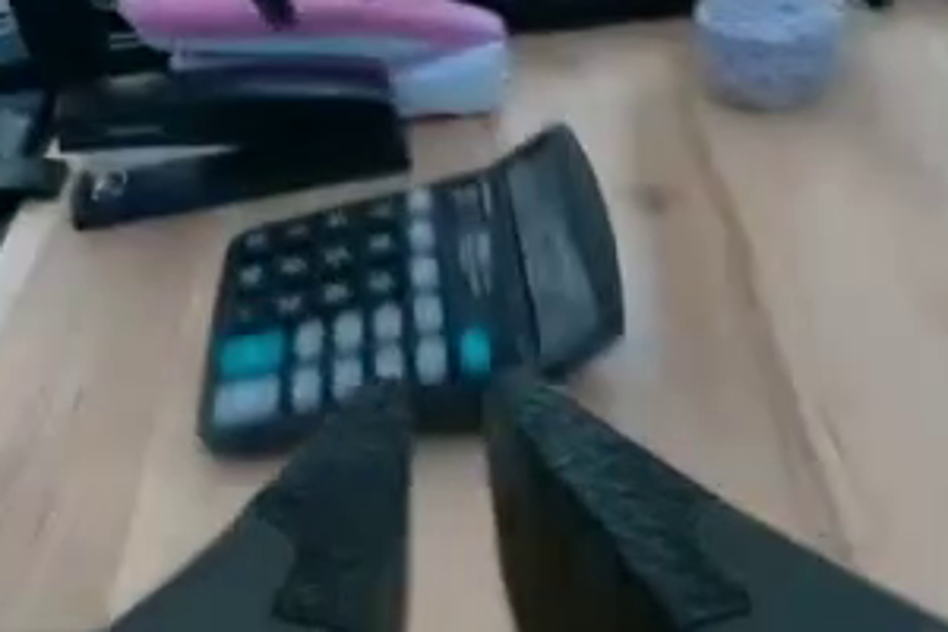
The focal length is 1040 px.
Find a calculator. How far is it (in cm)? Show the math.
Position in the image: (437, 282)
Endpoints: (206, 380), (611, 244)
Size in pixels = sqrt((611 - 206)^2 + (380 - 244)^2) = 427 px
Actual size: about 14.3 cm
Depth = focal length * actual size / size in pixels = 1040 * 14.3 / 427 = 34.8 cm
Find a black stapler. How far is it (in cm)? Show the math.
Position in the image: (213, 137)
Endpoints: (90, 157), (394, 100)
Size in pixels = sqrt((394 - 90)^2 + (157 - 100)^2) = 309 px
Actual size: about 14.4 cm
Depth = focal length * actual size / size in pixels = 1040 * 14.4 / 309 = 48.5 cm
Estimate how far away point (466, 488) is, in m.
0.323
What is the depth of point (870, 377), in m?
0.334
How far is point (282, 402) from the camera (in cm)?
33.5
